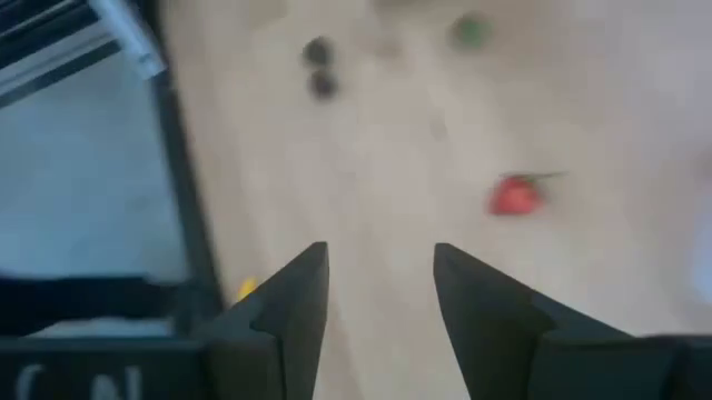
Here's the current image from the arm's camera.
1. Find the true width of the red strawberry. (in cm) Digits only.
4
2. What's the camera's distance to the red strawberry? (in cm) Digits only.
28
